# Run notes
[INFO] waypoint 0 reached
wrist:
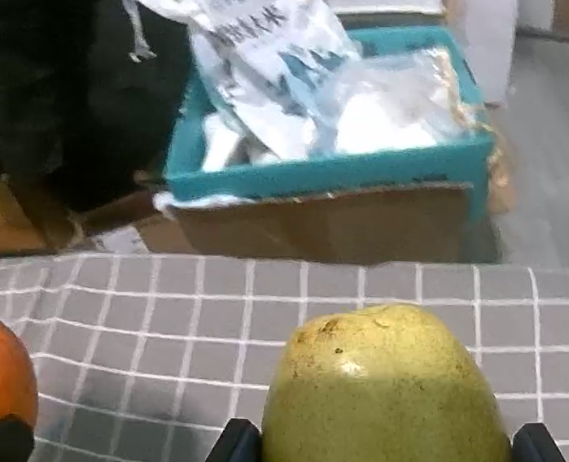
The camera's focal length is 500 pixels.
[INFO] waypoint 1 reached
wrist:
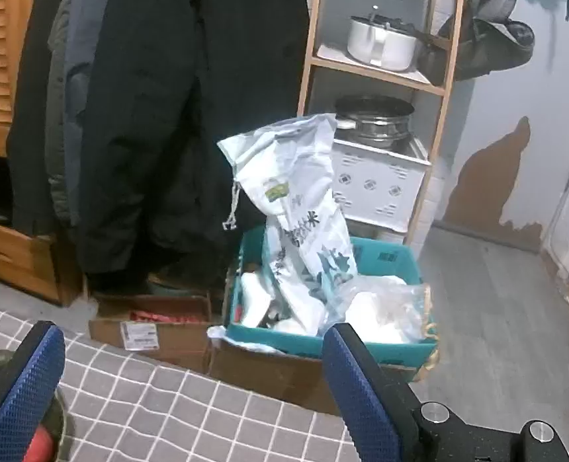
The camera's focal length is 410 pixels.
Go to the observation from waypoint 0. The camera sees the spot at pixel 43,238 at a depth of 0.971 metres.
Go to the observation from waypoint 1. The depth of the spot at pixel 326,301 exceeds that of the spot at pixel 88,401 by 0.268 metres.
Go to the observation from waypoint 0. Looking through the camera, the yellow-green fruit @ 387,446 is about 0.089 metres away.
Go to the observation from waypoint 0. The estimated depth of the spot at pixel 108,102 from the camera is 0.687 metres.
